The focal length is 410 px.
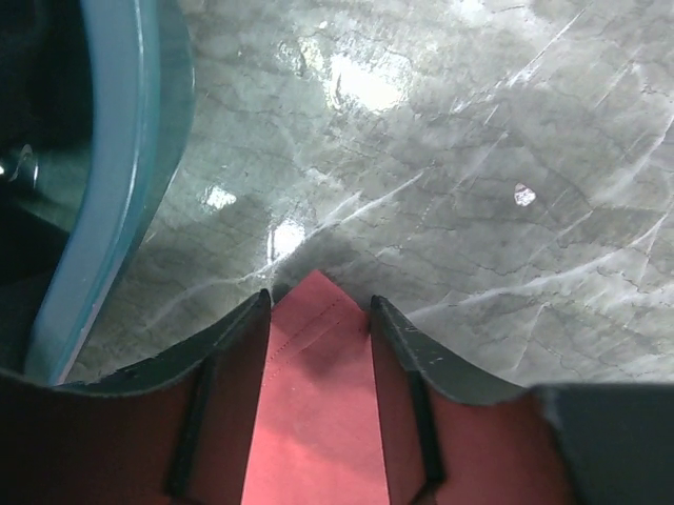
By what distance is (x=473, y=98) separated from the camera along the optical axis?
128 millimetres

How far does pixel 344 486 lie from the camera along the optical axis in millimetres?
179

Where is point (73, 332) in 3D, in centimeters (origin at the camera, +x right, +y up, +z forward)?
(-5.3, -1.6, 8.3)

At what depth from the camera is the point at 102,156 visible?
0.229 feet

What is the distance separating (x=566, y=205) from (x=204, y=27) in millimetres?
132

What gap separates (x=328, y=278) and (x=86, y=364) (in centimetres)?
12.2

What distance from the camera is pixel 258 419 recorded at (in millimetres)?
177

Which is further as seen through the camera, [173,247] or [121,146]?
[173,247]

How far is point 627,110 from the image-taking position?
12.2 cm

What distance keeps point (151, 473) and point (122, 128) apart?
54 mm

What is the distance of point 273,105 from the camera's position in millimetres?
139

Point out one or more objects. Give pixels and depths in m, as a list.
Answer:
- teal basin (105, 189): 0.071 m

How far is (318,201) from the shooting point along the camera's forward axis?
0.146 meters

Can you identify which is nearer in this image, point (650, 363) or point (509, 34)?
point (509, 34)

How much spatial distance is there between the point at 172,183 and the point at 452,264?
107mm

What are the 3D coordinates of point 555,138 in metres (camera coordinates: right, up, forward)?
(0.068, 0.036, 0.127)

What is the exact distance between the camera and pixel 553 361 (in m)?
0.147
